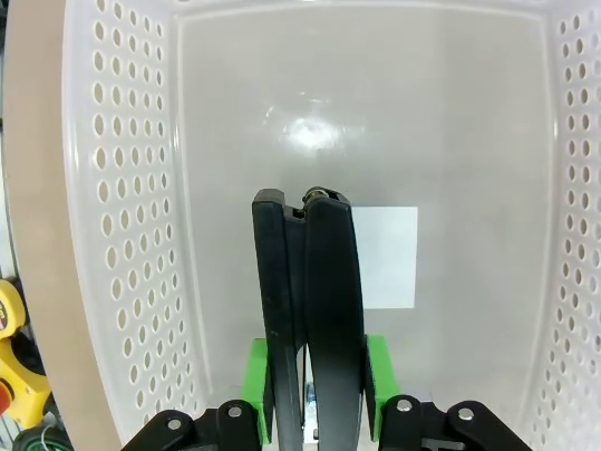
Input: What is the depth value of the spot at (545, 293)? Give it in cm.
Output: 18.2 cm
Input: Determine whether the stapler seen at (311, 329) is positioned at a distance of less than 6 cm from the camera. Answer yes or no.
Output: no
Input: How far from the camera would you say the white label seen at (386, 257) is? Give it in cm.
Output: 18.9 cm
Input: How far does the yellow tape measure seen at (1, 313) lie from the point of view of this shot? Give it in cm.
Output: 33.1 cm
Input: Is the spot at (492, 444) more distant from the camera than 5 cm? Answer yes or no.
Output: yes
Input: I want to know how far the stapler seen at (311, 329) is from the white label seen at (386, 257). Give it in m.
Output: 0.072 m
